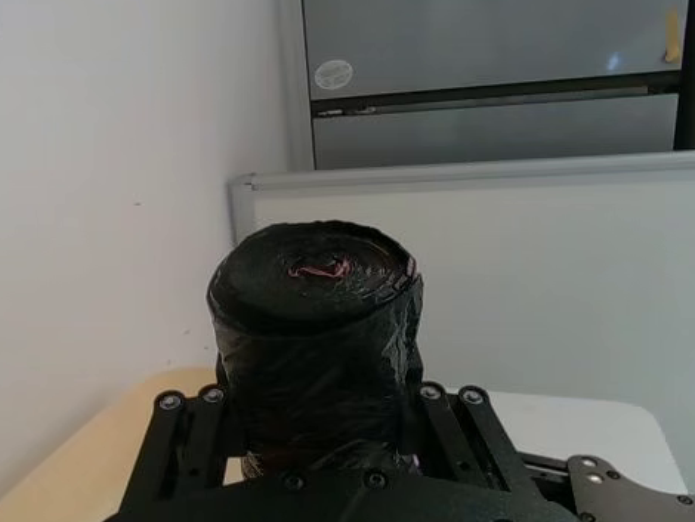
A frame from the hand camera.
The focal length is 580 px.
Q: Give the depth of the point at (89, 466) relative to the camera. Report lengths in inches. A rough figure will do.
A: 18 in.
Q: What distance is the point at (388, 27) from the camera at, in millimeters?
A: 1170 mm.
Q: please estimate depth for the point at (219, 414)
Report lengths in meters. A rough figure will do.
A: 0.16 m.
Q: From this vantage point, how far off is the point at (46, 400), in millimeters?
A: 464 mm.
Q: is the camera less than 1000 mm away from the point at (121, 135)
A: Yes.
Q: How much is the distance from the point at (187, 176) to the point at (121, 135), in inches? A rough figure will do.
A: 5 in.
